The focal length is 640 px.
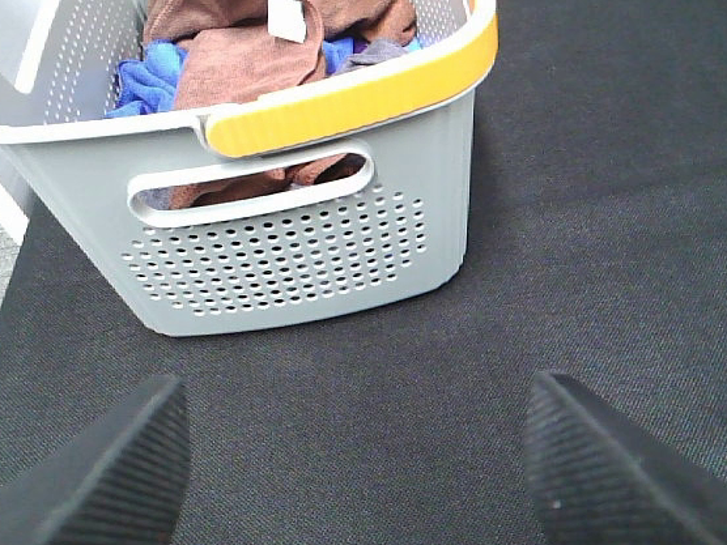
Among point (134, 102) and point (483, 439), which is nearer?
point (483, 439)

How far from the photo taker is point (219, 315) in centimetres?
41.2

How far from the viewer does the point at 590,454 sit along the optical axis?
0.313ft

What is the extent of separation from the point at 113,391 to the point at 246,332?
9.3cm

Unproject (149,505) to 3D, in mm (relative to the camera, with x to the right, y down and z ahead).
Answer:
(-33, 36, 102)

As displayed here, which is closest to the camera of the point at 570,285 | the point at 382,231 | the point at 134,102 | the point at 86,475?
the point at 86,475

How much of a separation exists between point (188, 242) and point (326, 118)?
0.378 feet

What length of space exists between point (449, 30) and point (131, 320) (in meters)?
0.297

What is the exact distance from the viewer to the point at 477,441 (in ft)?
1.230

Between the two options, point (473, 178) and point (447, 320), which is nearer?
point (447, 320)

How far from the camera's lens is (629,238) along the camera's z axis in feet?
1.471

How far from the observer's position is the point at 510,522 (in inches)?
13.65

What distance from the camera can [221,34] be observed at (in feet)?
1.601

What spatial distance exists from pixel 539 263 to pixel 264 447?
0.218 meters

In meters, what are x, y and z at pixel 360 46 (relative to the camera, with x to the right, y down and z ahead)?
(-0.003, -0.190, 0.536)

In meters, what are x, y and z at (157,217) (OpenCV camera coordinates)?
(-0.106, -0.028, 0.331)

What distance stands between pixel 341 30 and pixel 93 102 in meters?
0.206

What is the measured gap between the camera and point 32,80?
373 mm

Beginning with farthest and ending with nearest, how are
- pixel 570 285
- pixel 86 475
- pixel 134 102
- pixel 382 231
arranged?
pixel 134 102 → pixel 570 285 → pixel 382 231 → pixel 86 475

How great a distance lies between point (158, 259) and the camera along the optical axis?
36.0cm

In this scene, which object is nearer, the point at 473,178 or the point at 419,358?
the point at 419,358

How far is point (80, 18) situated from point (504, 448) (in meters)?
0.412

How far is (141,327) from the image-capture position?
45.2 centimetres
